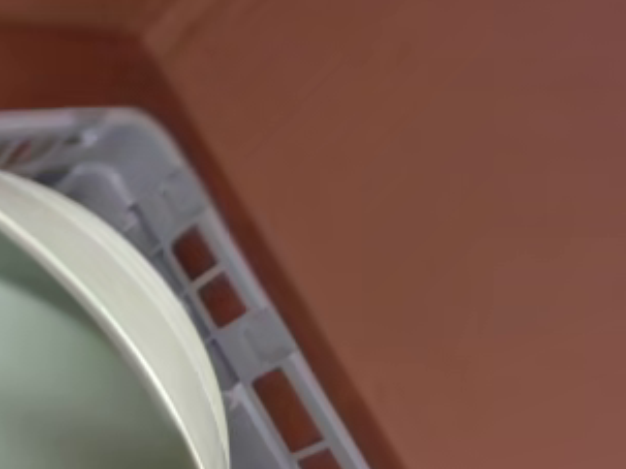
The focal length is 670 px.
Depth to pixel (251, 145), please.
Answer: 57.2 centimeters
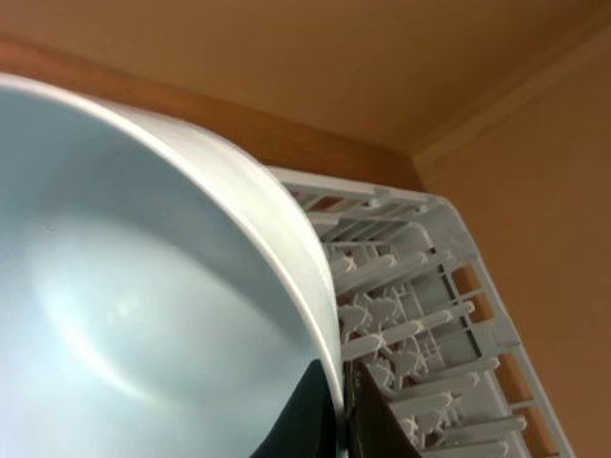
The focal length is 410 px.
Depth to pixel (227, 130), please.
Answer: 39.1 centimeters
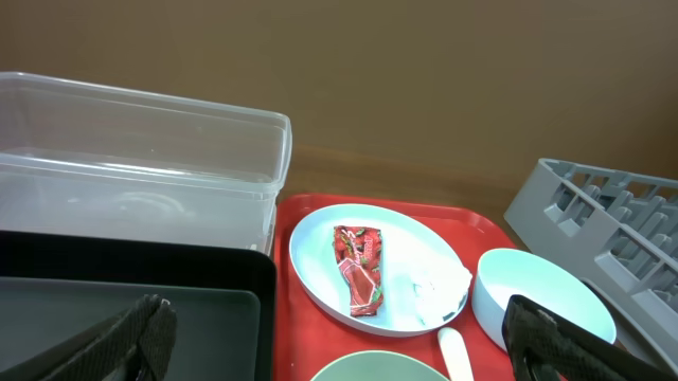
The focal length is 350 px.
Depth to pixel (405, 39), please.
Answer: 53.1 centimeters
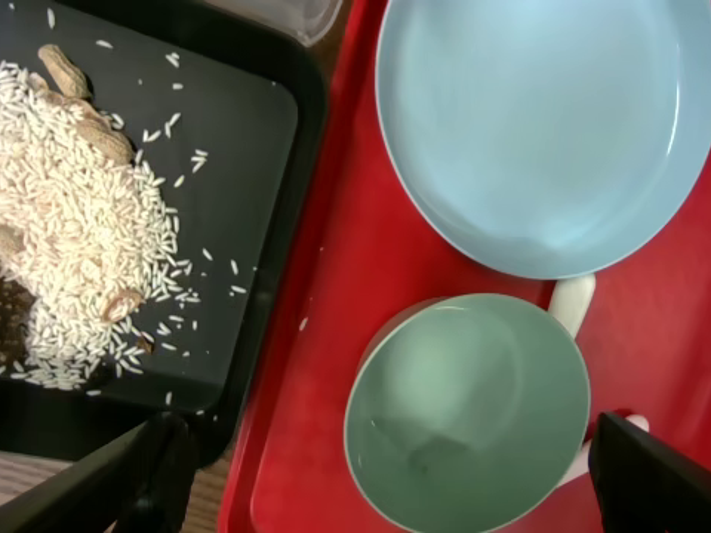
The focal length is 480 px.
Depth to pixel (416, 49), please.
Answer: 22.8 centimeters
